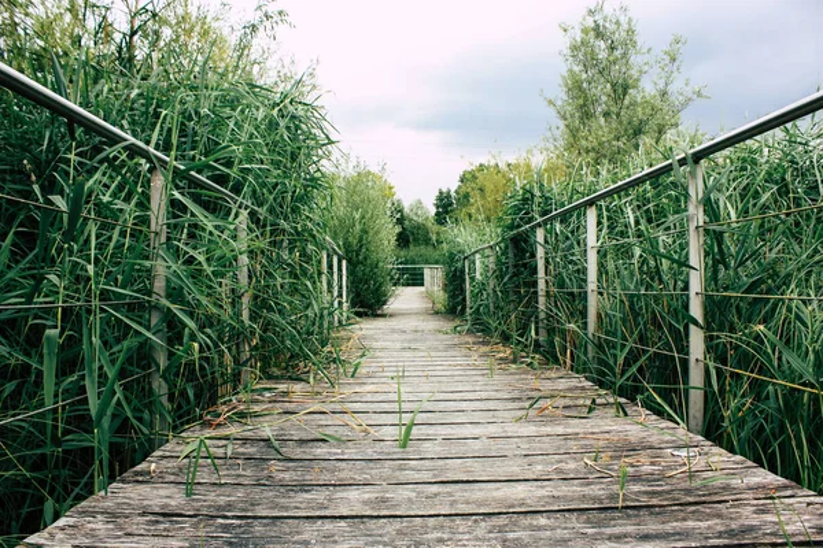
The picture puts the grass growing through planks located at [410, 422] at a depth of 174 centimetres.
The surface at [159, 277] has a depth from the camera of 175 centimetres.
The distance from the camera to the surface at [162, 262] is 165 centimetres.
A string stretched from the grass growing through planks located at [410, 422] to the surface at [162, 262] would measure 96 centimetres.
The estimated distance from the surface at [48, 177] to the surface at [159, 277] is 53 centimetres.
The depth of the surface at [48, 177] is 178 centimetres.
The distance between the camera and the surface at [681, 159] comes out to 194 centimetres.
